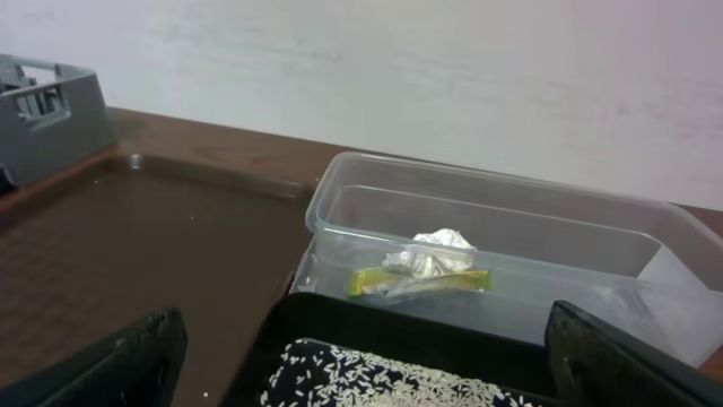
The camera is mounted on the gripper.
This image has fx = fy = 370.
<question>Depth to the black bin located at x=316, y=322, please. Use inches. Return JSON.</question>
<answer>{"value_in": 10.5}</answer>
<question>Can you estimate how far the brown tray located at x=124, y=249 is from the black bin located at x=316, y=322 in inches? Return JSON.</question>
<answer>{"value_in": 8.4}</answer>
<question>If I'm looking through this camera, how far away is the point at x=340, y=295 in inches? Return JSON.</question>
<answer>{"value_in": 12.0}</answer>
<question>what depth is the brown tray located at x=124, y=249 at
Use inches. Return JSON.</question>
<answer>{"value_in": 13.7}</answer>
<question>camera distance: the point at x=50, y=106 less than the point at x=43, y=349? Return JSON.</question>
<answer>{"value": false}</answer>
